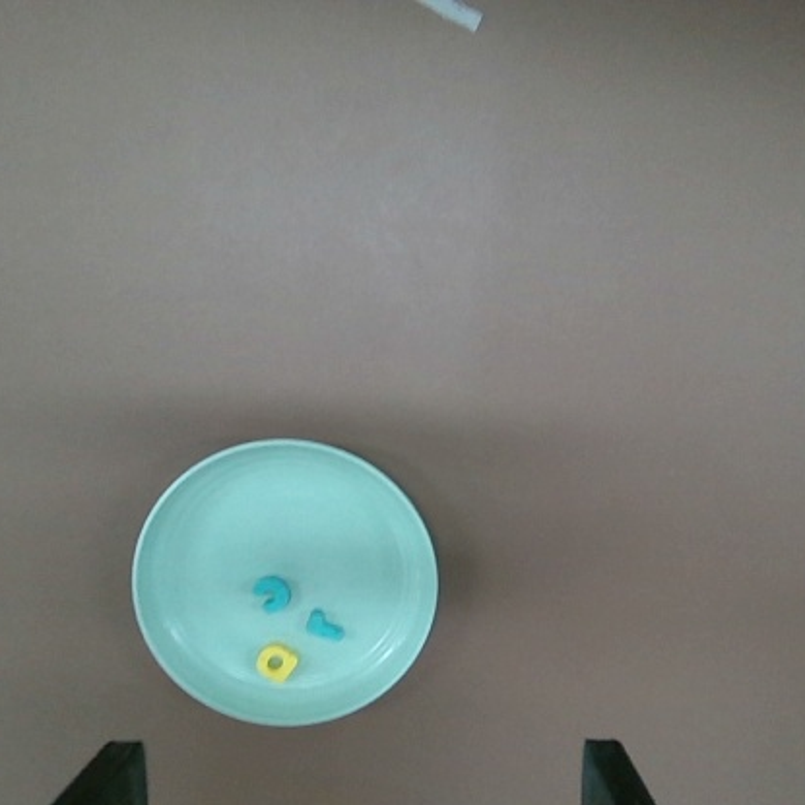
How far is the green plate at [210, 544] from the end effector fingertips? (in millimeters) Roughly is fine.
Answer: about 365 millimetres
